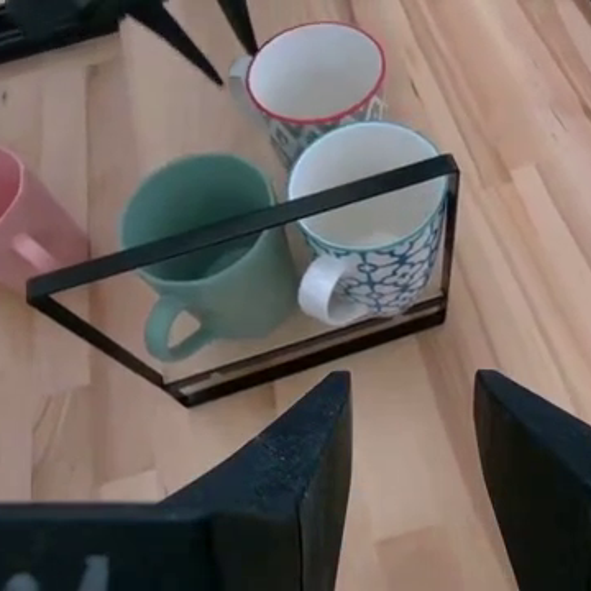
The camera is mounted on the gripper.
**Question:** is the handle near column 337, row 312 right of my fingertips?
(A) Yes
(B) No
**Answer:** (B) No

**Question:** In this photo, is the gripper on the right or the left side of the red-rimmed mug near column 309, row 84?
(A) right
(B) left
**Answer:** (A) right

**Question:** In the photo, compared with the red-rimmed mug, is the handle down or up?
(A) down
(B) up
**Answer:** (A) down

